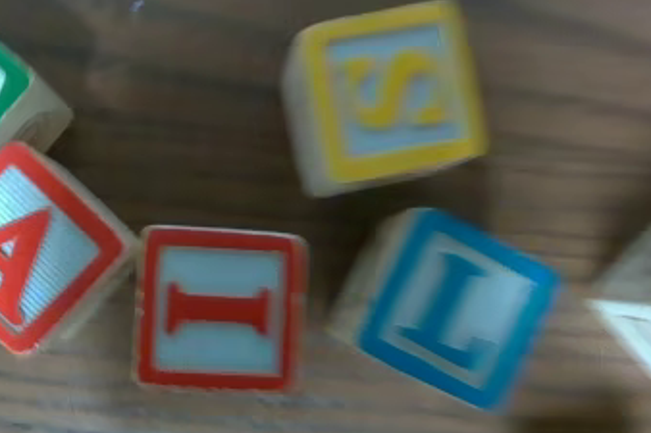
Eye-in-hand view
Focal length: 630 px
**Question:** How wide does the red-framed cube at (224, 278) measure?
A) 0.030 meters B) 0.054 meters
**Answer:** A

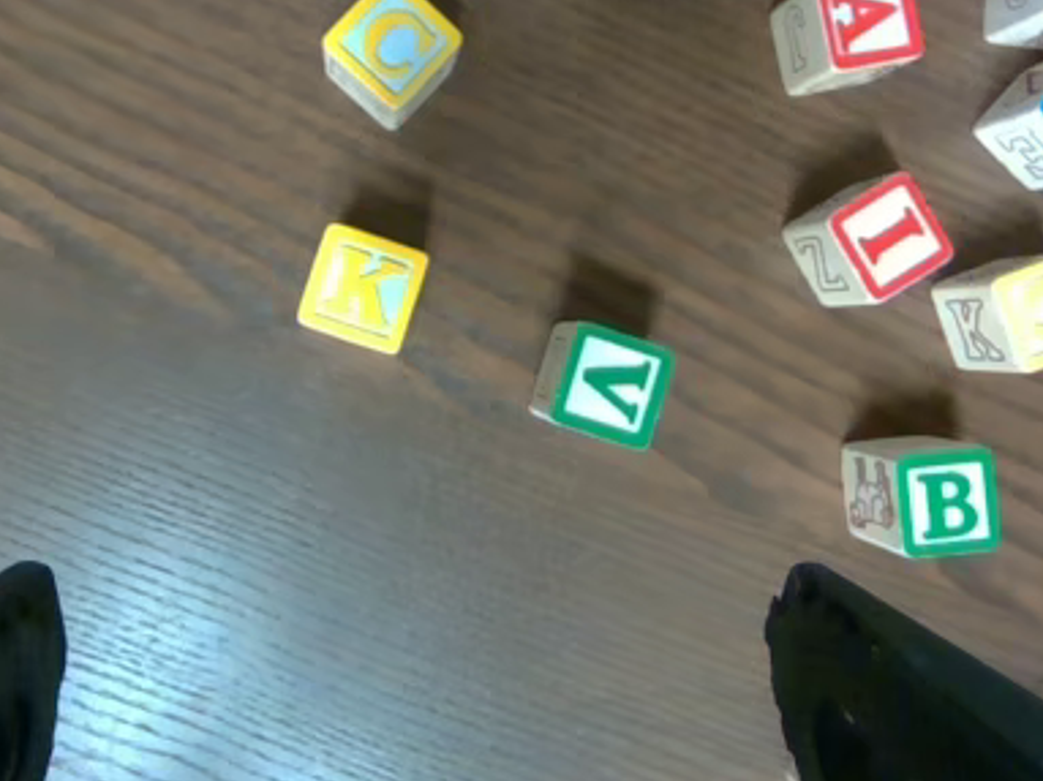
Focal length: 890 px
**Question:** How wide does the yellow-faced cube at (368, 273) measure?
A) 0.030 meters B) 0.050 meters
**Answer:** A

